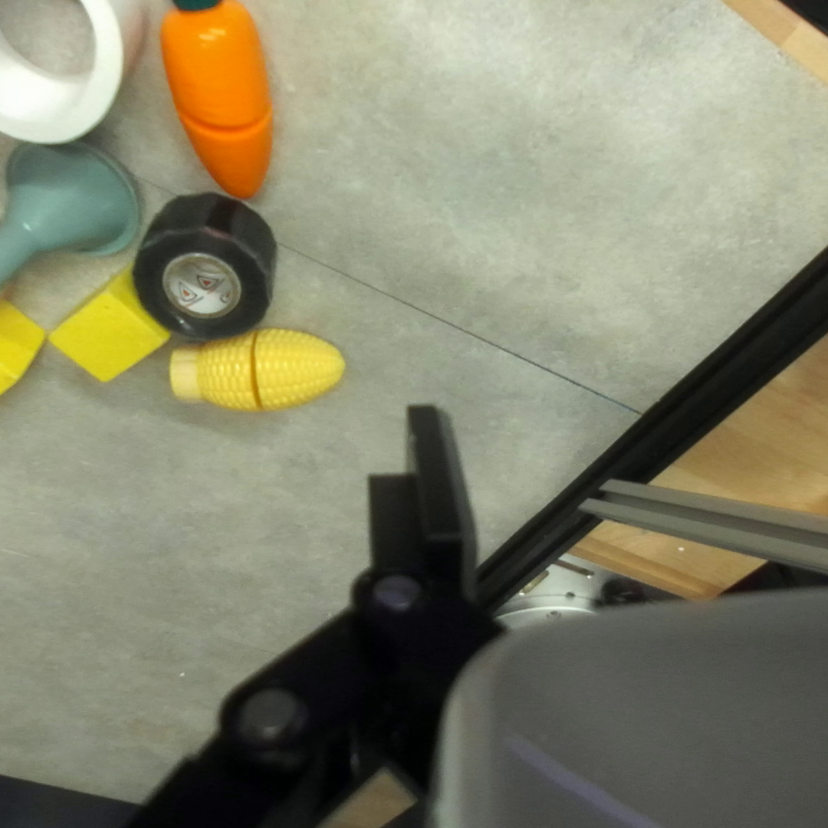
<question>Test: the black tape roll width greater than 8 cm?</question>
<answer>nope</answer>
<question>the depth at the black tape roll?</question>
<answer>32.4 cm</answer>
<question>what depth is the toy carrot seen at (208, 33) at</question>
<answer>27.1 cm</answer>
